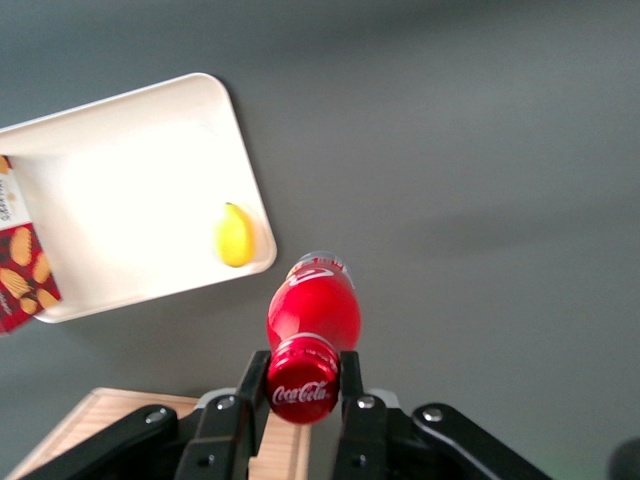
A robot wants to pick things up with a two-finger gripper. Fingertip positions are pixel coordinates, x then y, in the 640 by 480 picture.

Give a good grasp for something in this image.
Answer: [[210, 236], [262, 229]]

